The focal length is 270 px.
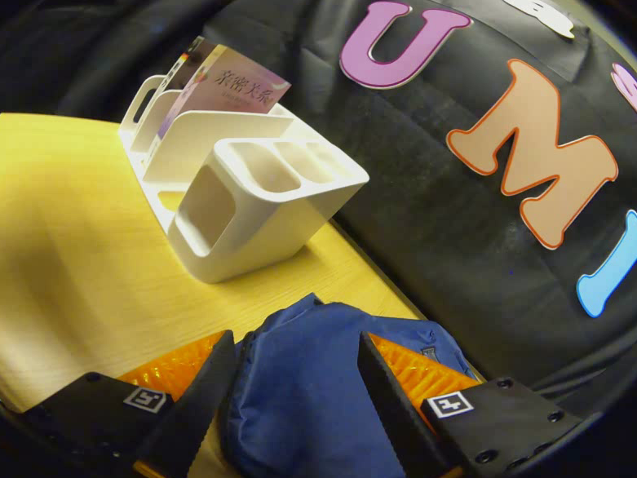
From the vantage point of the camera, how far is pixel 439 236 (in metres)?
0.549

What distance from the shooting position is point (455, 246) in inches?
21.07

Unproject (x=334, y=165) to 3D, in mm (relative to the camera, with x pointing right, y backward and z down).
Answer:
(26, -400, -132)

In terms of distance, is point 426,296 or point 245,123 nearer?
point 245,123

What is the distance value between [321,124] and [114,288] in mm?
582

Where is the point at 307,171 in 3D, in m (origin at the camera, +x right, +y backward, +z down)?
(-0.015, -0.342, -0.103)

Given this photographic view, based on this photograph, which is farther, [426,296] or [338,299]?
[426,296]

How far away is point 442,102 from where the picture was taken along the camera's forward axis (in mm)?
436

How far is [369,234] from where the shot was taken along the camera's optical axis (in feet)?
2.117

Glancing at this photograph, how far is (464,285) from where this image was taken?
1.801 feet

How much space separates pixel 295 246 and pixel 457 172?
1.225ft

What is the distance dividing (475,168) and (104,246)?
62.5 centimetres

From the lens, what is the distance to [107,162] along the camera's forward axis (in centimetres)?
29.2

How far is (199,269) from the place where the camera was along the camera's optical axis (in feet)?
0.903

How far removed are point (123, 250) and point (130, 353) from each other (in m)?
0.132

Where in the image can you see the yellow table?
[54, 245]

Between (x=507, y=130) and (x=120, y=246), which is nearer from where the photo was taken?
(x=120, y=246)

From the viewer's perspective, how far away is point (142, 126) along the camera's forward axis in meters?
0.292

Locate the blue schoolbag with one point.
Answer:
[307, 424]
